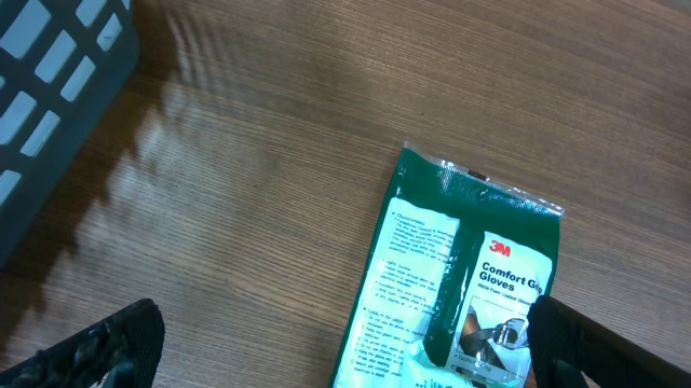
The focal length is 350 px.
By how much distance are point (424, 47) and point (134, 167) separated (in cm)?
24.6

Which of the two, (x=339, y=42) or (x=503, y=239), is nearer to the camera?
(x=503, y=239)

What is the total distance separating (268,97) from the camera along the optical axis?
0.269m

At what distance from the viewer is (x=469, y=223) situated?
250 mm

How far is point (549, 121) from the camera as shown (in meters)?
0.298

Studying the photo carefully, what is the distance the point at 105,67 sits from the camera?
0.720 ft

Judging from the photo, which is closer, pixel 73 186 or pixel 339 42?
pixel 73 186

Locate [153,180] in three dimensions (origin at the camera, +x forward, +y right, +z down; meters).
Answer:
(0.243, -0.135, -0.010)

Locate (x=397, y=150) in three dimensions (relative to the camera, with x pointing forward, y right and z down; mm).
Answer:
(273, 40, -35)

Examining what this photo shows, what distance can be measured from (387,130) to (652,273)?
0.243m

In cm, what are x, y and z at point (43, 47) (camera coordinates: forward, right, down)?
(16.6, -14.5, -7.1)

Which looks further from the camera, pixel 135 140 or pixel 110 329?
pixel 135 140

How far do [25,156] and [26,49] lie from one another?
0.059 m

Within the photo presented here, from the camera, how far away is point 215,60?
27.0 cm

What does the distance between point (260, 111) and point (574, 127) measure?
0.264 metres

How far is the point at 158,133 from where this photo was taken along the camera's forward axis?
0.251 meters

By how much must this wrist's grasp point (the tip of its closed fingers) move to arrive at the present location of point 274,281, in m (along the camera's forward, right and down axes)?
(0.144, -0.048, 0.026)

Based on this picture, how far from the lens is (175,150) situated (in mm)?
250

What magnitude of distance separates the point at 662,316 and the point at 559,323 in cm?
28.8

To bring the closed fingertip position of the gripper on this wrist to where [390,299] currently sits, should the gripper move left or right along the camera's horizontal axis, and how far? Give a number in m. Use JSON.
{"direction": "right", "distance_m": 0.029}

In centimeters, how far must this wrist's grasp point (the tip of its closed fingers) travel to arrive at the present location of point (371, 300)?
13.8

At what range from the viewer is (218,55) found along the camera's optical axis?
0.890 feet

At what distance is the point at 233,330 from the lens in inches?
9.00

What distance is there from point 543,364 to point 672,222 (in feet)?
1.012

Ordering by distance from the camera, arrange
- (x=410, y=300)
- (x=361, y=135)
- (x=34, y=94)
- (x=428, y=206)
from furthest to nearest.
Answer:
1. (x=361, y=135)
2. (x=428, y=206)
3. (x=410, y=300)
4. (x=34, y=94)

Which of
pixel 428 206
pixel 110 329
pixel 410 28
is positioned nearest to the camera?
pixel 110 329

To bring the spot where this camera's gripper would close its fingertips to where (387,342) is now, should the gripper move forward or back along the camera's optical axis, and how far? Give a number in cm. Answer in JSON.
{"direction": "forward", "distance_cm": 12.8}
